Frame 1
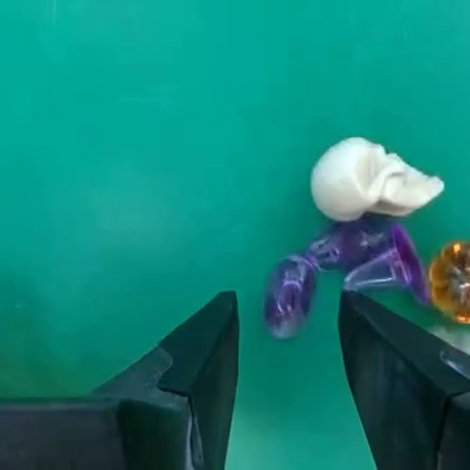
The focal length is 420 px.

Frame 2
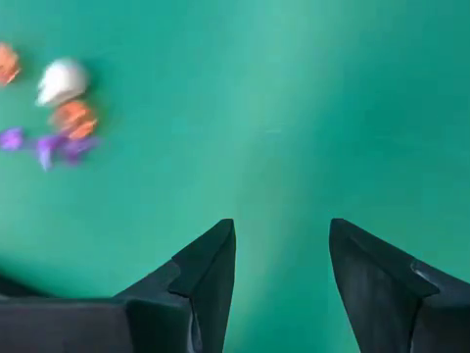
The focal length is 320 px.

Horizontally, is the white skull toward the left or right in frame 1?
right

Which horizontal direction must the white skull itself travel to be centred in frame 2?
right

